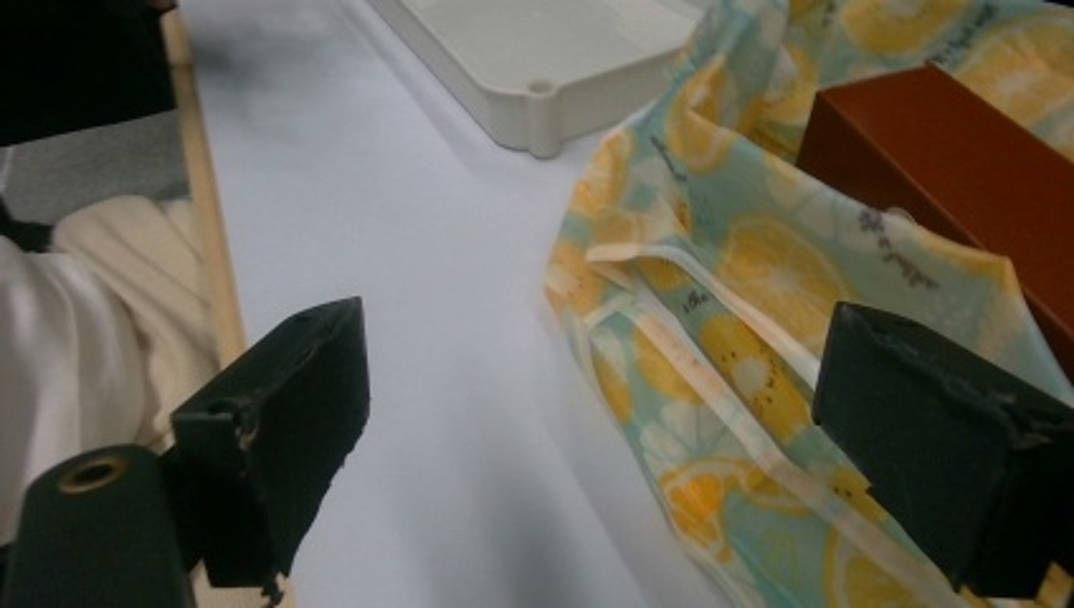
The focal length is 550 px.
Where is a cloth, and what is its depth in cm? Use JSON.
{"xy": [707, 315], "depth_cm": 18.9}
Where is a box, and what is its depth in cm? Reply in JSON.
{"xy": [963, 178], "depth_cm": 17.6}
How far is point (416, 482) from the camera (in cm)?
18.1
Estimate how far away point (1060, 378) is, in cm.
10.8
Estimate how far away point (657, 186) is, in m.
0.218
